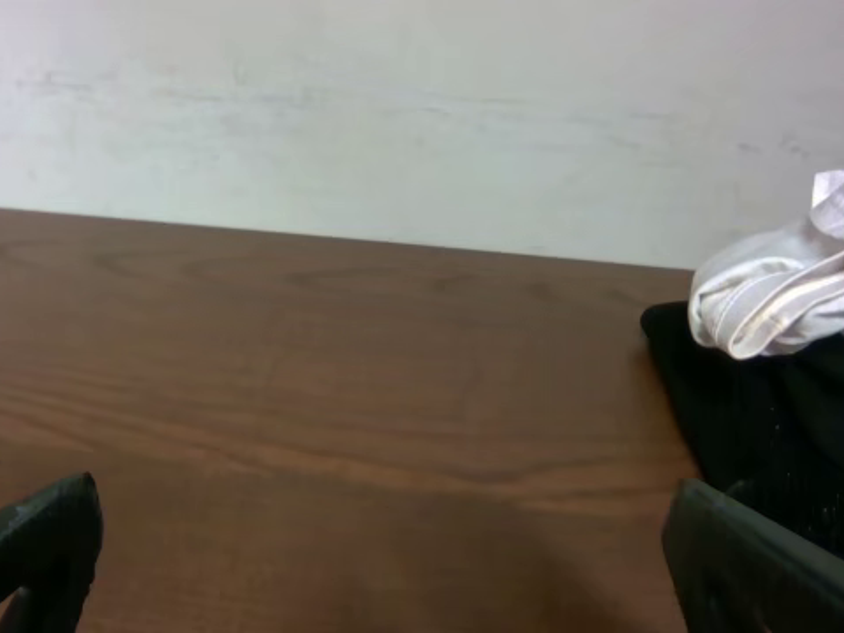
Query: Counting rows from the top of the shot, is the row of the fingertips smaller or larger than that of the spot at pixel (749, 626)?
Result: Smaller.
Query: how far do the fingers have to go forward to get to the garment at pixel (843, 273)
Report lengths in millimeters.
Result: 189 mm.
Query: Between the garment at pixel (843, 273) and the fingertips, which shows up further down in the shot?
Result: The fingertips.
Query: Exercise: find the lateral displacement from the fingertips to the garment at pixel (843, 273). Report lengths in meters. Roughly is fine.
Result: Right 0.22 m.
